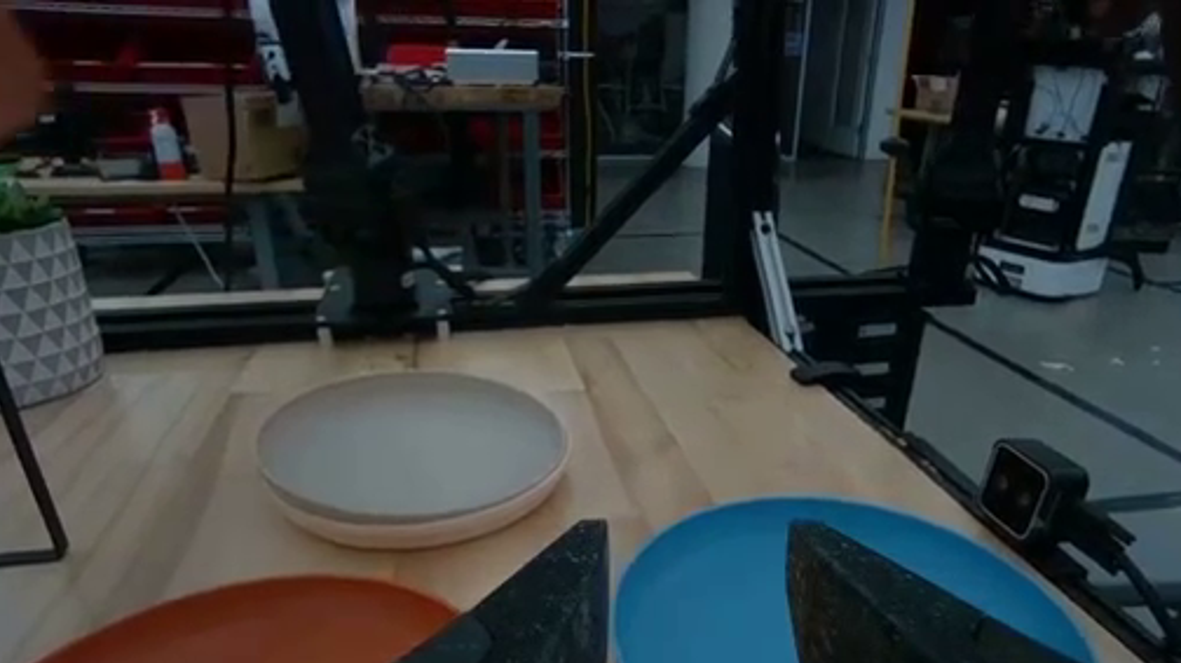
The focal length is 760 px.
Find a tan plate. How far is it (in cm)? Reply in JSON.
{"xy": [408, 448], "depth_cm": 51.6}
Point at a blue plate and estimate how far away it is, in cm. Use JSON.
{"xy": [706, 647], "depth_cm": 33.9}
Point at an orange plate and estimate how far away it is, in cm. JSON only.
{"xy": [294, 636], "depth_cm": 33.3}
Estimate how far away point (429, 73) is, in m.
2.38
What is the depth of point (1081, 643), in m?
0.31
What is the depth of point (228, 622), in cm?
33.4
